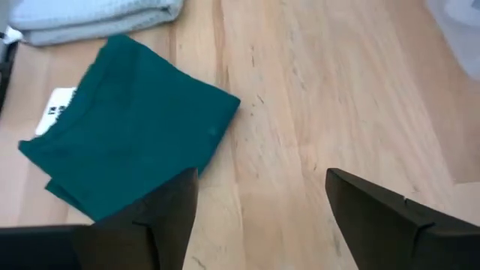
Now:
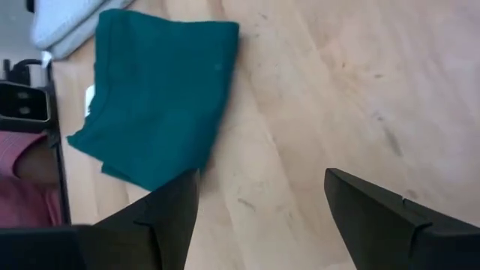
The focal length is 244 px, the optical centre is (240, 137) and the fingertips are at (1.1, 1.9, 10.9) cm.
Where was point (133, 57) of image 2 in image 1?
[130, 88]
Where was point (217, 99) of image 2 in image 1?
[202, 159]
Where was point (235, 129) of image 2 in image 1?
[208, 189]
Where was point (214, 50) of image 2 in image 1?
[212, 115]
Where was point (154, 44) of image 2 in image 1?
[156, 85]
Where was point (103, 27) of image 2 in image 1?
[109, 49]
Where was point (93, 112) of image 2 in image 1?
[60, 123]
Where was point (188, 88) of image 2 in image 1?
[178, 140]
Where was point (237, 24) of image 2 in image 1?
[239, 99]
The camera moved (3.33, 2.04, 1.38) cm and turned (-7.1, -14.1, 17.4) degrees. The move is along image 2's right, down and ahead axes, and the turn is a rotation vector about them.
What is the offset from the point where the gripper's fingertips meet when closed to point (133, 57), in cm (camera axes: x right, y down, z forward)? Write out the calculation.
In image 1: (130, 88)
Lens distortion: small
With the camera's turn undone = (130, 88) rotated by (7.1, 14.1, -17.4) degrees = (181, 86)
Shift in x = 181 - 133 = 48 px
Pixels from centre = 181 - 240 = -59 px
Depth = (focal length * move right - pixels from centre * move ahead) / shift = (244 * 3.33 - (-59) * 1.38) / 48 = (812.52 - (-81.42)) / 48 = 893.94 / 48 = 18.6 cm
Right of the camera = (x - centre x) * depth / focal length = (133 - 240) * 18.6 / 244 = -8.2 cm
Down from the camera = (y - centre y) * depth / focal length = (57 - 137) * 18.6 / 244 = -6.1 cm
From the fingertips = (right, down, depth) - fingertips = (-8.2, -6.1, 18.6) - (1.1, 1.9, 10.9) = (-9.3, -8.0, 7.7) cm
Would closing now pinch that exact spot? no
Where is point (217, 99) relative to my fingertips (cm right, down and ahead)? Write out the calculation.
In image 1: (202, 159)
Lens distortion: small
With the camera's turn undone = (202, 159) rotated by (7.1, 14.1, -17.4) degrees = (265, 130)
Shift in x = 265 - 217 = 48 px
Pixels from centre = 265 - 240 = 25 px
Depth = (focal length * move right - pixels from centre * move ahead) / shift = (244 * 3.33 - 25 * 1.38) / 48 = (812.52 - 34.5) / 48 = 778.02 / 48 = 16.2 cm
Right of the camera = (x - centre x) * depth / focal length = (217 - 240) * 16.2 / 244 = -1.5 cm
Down from the camera = (y - centre y) * depth / focal length = (99 - 137) * 16.2 / 244 = -2.5 cm
From the fingertips = (right, down, depth) - fingertips = (-1.5, -2.5, 16.2) - (1.1, 1.9, 10.9) = (-2.6, -4.4, 5.3) cm
Would closing now pinch that exact spot? no
